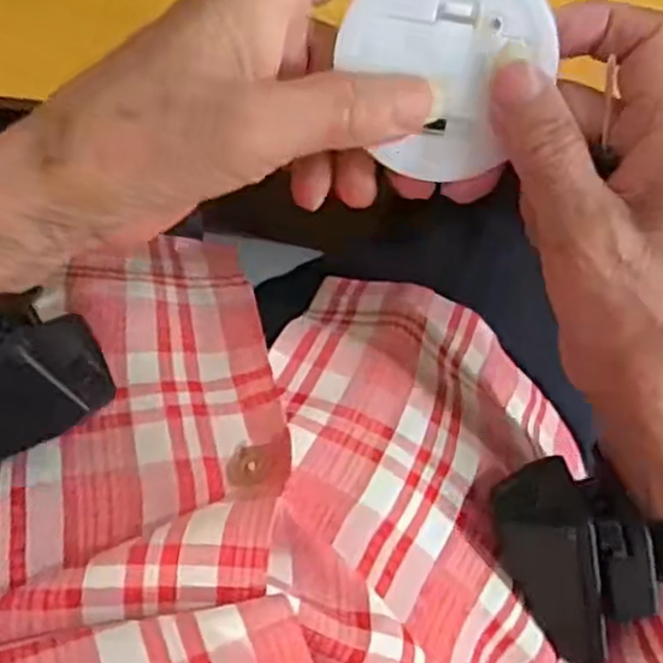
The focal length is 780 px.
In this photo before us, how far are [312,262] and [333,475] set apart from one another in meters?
0.193

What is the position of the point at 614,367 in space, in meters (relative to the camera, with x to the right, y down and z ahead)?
(0.083, 0.011, 0.227)

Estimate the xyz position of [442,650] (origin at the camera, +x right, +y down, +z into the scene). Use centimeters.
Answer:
(3.4, 9.7, 24.0)

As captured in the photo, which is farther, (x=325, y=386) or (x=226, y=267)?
(x=226, y=267)

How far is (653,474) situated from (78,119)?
0.196m

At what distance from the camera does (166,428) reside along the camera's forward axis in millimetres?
239

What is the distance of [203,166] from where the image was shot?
206 mm

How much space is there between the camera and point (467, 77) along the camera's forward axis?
234 millimetres

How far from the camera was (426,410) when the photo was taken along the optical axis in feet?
0.883

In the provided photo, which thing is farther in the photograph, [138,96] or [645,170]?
[645,170]

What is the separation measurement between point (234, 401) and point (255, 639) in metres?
0.078

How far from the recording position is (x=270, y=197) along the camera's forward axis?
0.410m

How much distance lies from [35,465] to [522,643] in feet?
0.538

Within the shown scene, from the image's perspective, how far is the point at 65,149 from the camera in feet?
0.660

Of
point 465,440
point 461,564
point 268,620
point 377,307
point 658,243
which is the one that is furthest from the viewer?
point 377,307

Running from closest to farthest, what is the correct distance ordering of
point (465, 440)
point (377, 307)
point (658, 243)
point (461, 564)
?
1. point (658, 243)
2. point (461, 564)
3. point (465, 440)
4. point (377, 307)

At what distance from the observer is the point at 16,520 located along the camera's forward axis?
0.224 meters

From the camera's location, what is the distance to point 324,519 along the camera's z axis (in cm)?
23.3

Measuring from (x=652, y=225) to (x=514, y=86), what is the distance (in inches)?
2.28

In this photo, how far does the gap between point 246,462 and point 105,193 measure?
8.6cm

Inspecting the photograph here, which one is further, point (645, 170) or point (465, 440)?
point (465, 440)

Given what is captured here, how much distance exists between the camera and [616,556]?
9.23 inches

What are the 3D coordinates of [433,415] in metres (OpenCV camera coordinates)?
(0.035, 0.029, 0.269)
